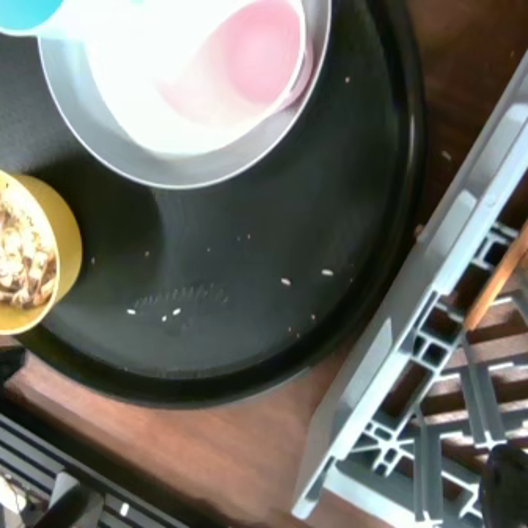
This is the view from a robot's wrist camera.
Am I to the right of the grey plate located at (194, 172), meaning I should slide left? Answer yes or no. yes
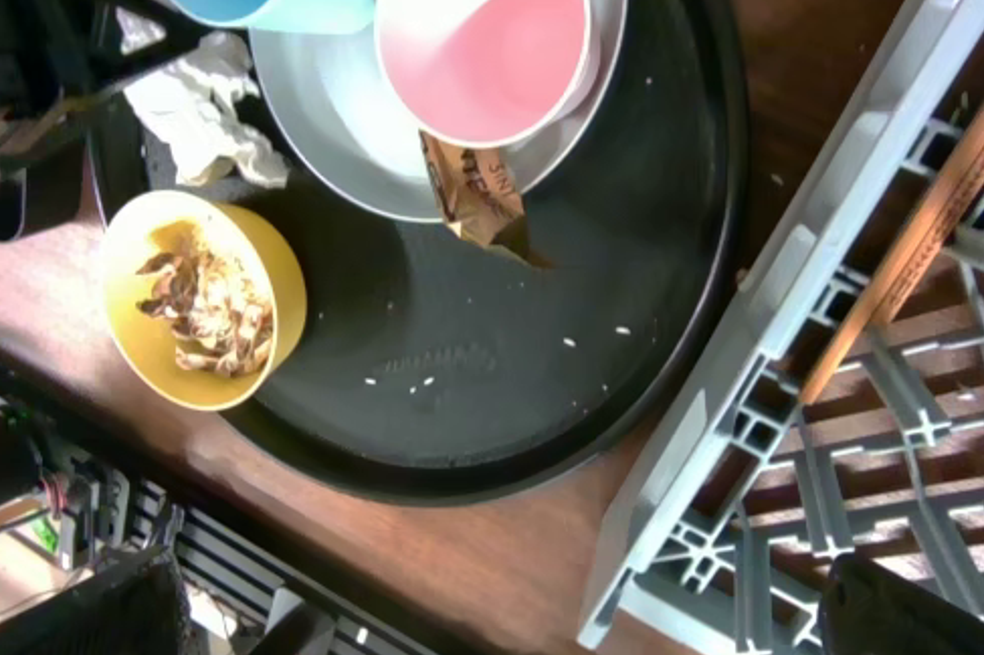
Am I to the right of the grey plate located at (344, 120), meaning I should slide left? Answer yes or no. yes
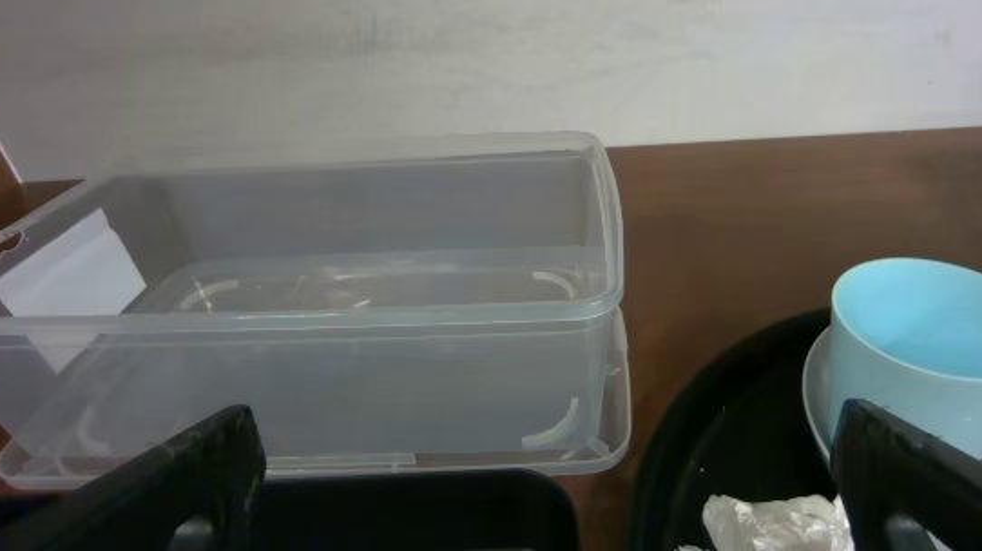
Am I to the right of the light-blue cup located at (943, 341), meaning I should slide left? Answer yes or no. no
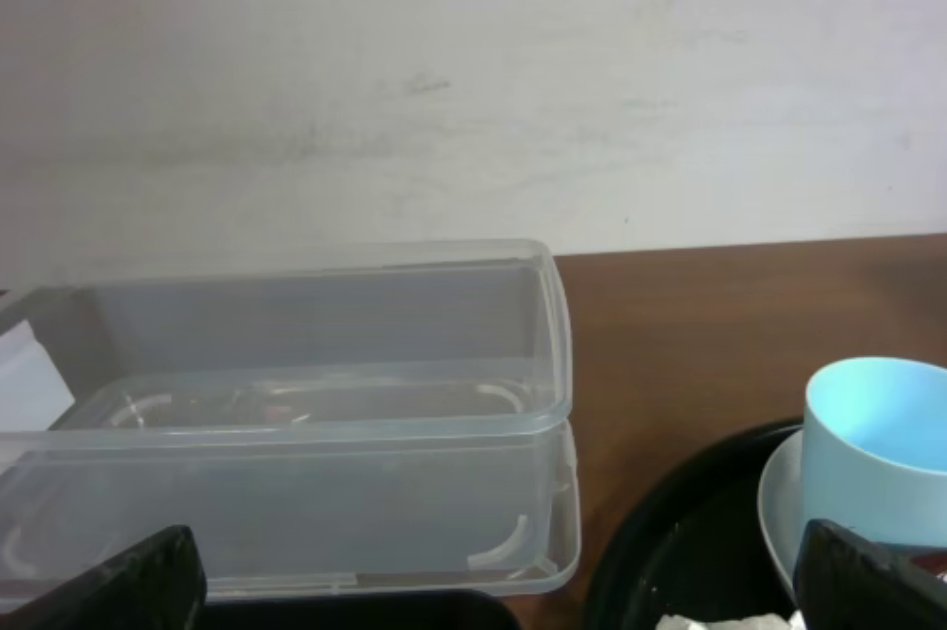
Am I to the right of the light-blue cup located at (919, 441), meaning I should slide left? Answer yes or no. no
